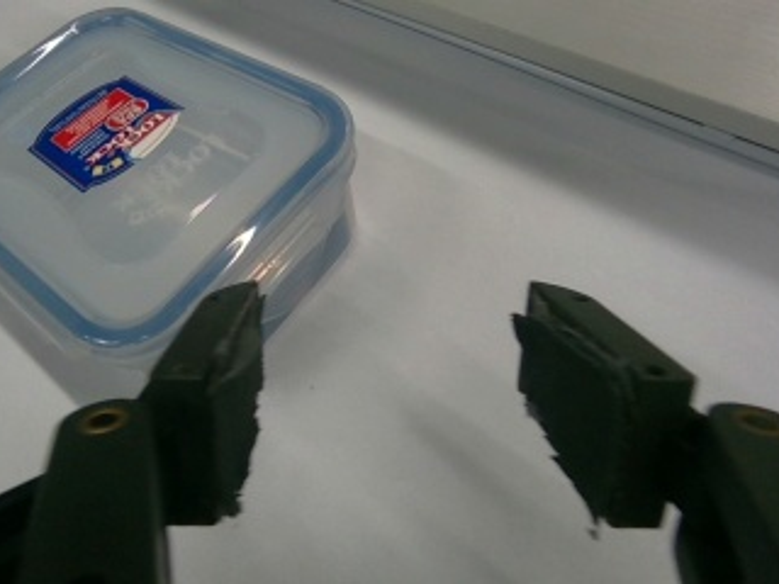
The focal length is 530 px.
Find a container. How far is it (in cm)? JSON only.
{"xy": [130, 173], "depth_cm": 14.3}
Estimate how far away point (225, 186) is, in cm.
13.8
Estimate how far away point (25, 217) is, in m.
0.141
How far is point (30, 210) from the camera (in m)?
0.142
